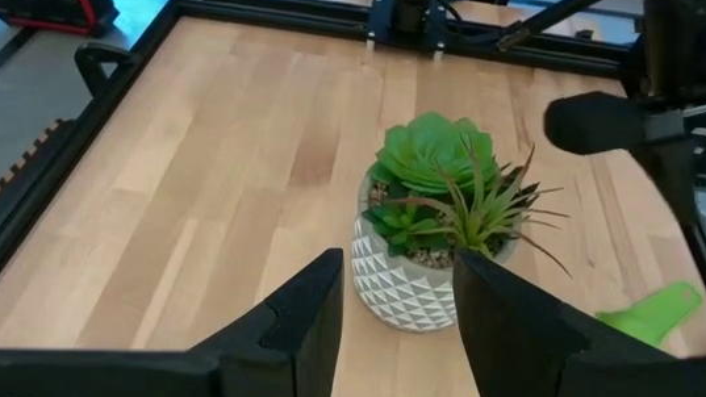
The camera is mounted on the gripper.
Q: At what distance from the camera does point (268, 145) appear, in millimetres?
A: 528 mm.
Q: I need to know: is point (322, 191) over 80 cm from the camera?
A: No.
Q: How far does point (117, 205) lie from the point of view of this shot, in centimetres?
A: 45.9 cm.
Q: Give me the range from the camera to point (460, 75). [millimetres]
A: 646 mm.
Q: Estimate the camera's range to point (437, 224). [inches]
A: 11.9 in.
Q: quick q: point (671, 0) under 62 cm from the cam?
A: Yes.
